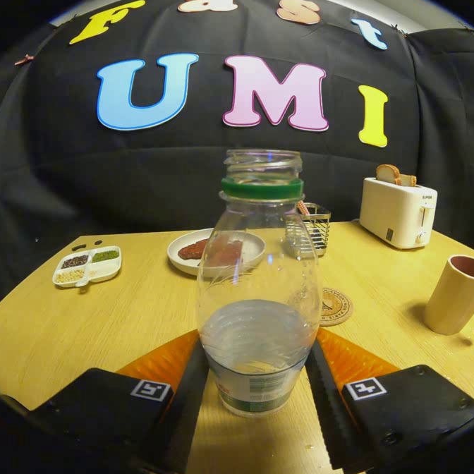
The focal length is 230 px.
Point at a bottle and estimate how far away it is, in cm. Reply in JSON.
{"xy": [259, 286], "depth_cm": 8.7}
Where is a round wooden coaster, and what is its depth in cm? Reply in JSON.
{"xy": [335, 300], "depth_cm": 29.6}
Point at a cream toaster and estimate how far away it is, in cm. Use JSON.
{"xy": [398, 207], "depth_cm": 46.1}
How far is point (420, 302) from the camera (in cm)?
27.7
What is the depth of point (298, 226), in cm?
9.4
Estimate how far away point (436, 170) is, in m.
0.858
